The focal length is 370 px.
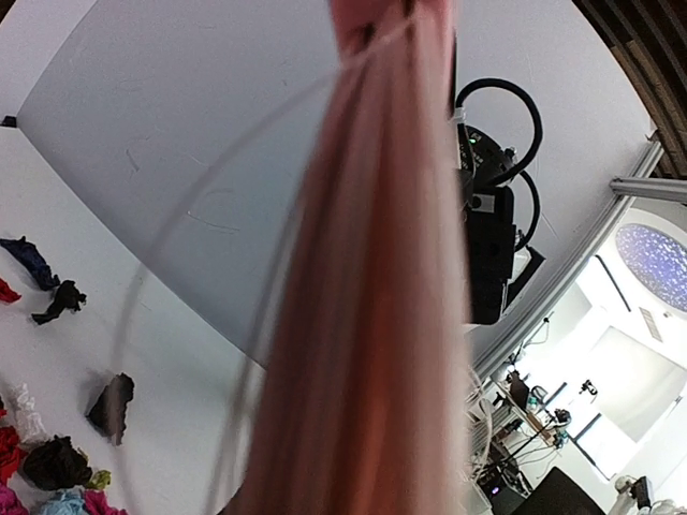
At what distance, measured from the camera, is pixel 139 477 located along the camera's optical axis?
0.831 feet

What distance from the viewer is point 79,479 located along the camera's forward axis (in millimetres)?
196

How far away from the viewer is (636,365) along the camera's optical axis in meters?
3.031

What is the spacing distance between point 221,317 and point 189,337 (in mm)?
119

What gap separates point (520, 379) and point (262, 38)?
10.831 ft

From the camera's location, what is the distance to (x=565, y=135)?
596 millimetres

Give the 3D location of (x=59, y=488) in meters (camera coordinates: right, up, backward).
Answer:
(-0.208, -0.180, -0.182)

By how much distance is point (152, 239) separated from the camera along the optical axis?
0.585 metres

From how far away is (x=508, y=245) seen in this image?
6.38 inches

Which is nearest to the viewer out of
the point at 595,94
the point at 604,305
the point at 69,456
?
the point at 69,456

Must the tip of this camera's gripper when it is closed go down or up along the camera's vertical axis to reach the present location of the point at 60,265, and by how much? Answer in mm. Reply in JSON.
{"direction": "up", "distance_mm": 35}

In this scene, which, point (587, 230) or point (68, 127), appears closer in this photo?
point (68, 127)

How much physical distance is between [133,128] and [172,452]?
51.8cm

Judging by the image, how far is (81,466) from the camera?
8.06 inches

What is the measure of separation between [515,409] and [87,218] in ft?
10.230

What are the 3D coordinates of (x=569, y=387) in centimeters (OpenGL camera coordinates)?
(263.7, -152.0, -330.5)

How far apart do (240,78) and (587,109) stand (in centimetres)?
67.7

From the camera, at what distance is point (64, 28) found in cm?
47.3

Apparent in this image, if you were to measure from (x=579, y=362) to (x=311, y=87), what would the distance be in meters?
4.198

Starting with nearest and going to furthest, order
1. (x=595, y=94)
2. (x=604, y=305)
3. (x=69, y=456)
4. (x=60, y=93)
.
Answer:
(x=69, y=456) → (x=60, y=93) → (x=595, y=94) → (x=604, y=305)

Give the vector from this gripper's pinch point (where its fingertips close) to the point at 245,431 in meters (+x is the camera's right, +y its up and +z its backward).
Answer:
(-0.114, -0.182, -0.335)

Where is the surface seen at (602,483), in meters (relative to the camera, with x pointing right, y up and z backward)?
(2.972, -2.555, -2.696)

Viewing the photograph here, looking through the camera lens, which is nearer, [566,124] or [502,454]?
[566,124]

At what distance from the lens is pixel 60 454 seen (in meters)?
0.194

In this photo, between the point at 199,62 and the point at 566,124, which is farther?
the point at 566,124

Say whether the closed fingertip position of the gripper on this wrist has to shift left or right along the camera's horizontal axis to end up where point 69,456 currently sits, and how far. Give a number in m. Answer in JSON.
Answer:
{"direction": "left", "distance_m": 0.204}

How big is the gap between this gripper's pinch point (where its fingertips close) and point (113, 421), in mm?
293
